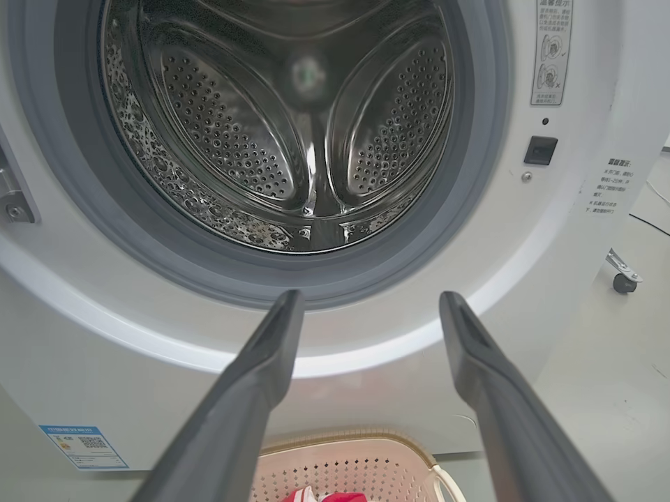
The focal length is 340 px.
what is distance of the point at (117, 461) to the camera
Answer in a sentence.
Relative to the camera, the point at (117, 461) sits at a depth of 44.1 cm.

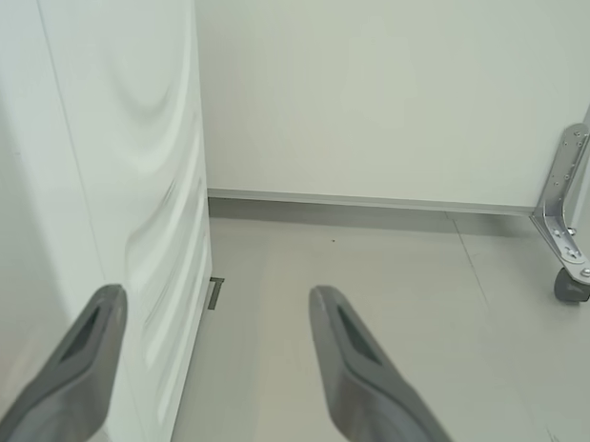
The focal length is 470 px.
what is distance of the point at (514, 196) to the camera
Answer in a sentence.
Relative to the camera, the point at (514, 196) sits at a depth of 93.9 cm.

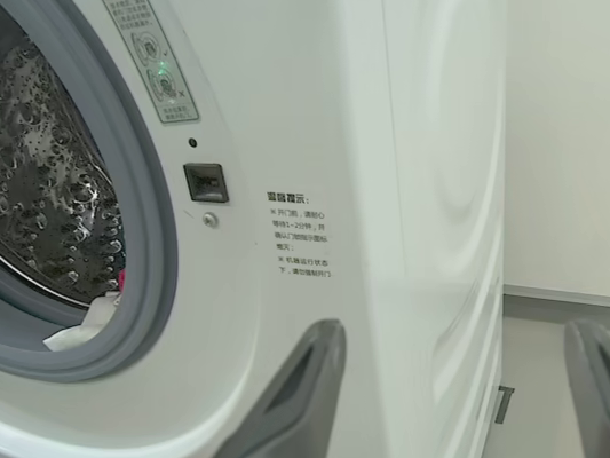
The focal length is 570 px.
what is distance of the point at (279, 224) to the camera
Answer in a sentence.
Relative to the camera, the point at (279, 224) sits at a depth of 30.1 cm.

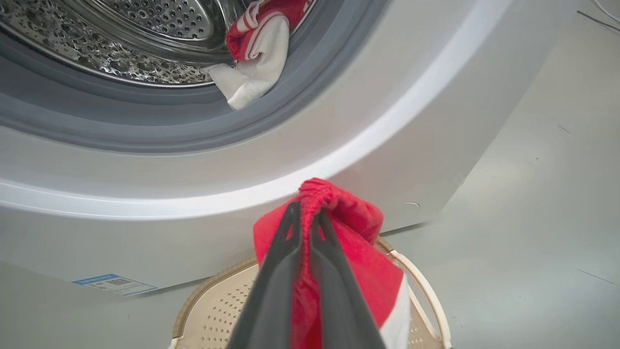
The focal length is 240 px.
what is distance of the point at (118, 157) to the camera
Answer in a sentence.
Relative to the camera, the point at (118, 157) sits at a depth of 20.4 cm.

